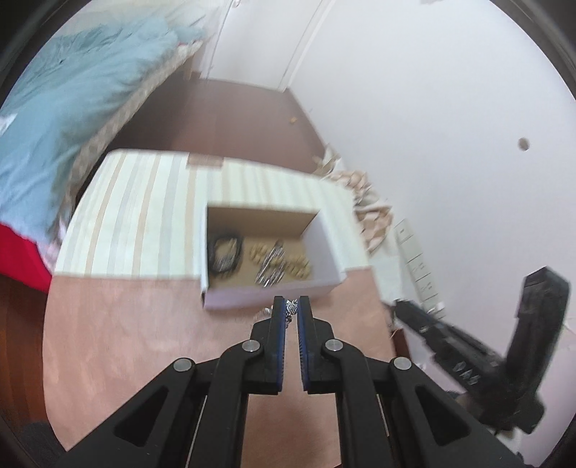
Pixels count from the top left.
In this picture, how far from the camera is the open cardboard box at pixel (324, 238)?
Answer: 0.326 m
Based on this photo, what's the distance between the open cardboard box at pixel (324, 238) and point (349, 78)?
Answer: 1.375 m
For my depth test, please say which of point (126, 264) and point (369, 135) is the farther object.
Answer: point (369, 135)
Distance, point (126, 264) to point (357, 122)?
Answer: 1.283 m
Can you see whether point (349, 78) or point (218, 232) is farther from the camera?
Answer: point (349, 78)
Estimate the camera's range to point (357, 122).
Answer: 1.099 m
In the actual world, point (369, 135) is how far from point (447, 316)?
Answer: 0.945 m
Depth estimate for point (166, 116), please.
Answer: 1.128 m
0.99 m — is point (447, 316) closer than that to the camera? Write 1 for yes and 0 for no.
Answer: 1
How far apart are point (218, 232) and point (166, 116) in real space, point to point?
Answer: 1.368 m
